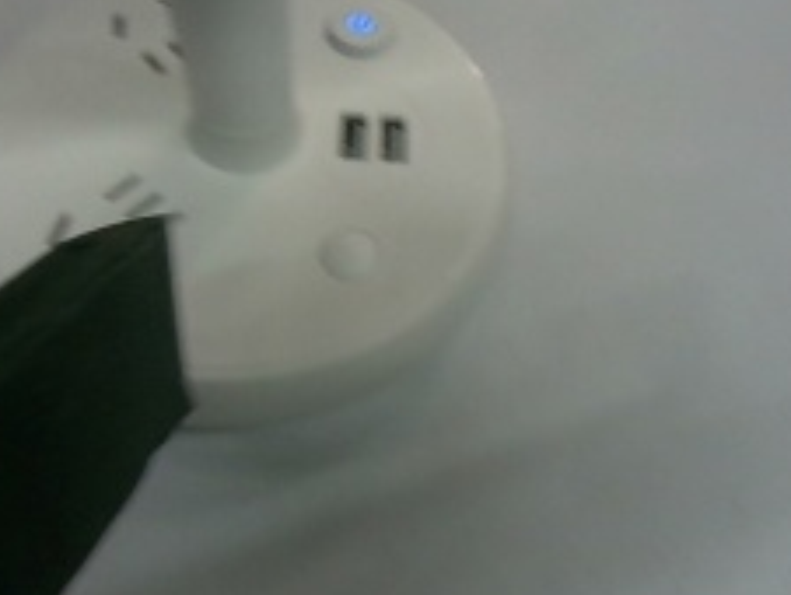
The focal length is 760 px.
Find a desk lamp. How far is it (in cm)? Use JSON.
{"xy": [246, 99], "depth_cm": 14.4}
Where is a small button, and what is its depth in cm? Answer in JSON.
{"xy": [358, 33], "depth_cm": 18.2}
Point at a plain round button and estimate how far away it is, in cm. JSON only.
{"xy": [348, 250], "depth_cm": 15.4}
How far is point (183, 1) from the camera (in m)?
0.12
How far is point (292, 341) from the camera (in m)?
0.14
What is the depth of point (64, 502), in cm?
6.8
